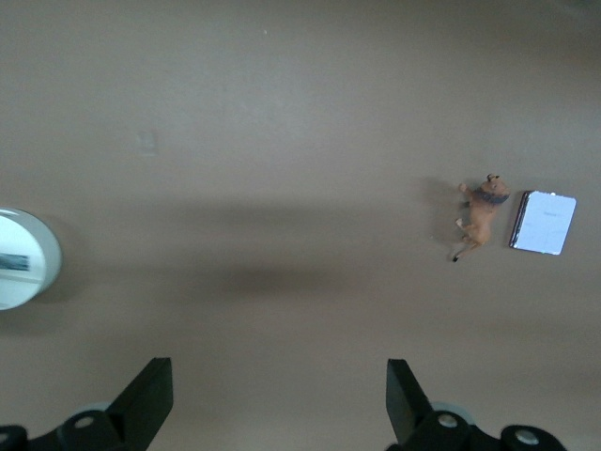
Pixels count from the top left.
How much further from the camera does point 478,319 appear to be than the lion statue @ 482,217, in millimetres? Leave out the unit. 86
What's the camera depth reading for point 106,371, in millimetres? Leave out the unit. 494
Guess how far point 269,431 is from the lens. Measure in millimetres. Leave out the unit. 545
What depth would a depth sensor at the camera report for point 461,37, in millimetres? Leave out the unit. 464
